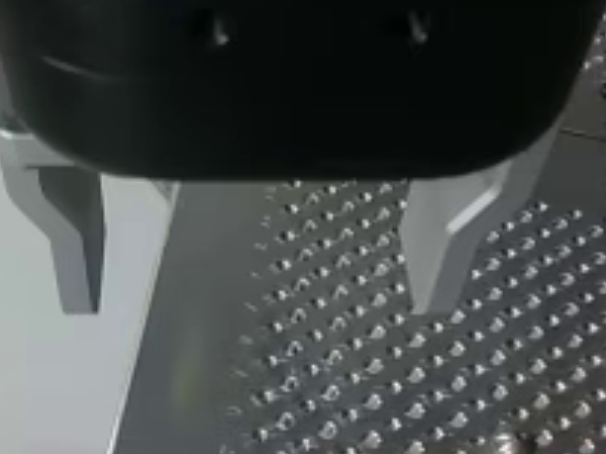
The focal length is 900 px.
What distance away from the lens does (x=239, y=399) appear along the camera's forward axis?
1.356ft

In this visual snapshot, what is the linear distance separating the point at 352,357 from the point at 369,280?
0.05 m

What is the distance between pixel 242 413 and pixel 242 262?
8.7 centimetres

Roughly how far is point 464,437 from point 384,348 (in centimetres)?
5.6

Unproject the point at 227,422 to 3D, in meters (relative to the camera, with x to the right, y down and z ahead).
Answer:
(-0.034, 0.089, 0.405)

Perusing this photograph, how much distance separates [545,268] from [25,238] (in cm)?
27.9

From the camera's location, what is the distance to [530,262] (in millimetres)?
507

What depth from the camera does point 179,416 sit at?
40.1cm

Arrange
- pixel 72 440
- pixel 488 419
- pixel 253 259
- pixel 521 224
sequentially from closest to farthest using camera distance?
1. pixel 72 440
2. pixel 488 419
3. pixel 253 259
4. pixel 521 224

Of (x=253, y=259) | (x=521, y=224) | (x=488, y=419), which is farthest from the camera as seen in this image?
(x=521, y=224)

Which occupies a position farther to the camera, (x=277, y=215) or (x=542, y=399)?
(x=277, y=215)

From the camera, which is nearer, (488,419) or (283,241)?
(488,419)

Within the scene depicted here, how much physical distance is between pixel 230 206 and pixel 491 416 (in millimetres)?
170

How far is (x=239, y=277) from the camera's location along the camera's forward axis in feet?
1.50

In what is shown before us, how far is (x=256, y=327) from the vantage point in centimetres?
44.1

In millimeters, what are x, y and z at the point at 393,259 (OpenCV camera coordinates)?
(48, 18, 490)

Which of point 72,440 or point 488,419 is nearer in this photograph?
point 72,440

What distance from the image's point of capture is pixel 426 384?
0.44 m

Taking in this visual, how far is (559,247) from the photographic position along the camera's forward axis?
1.706 ft

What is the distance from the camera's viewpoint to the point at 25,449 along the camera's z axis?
39.1 cm

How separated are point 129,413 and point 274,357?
0.08m

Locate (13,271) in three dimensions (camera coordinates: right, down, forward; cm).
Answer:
(-14.9, 2.3, 45.1)

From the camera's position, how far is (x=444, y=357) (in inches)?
17.89
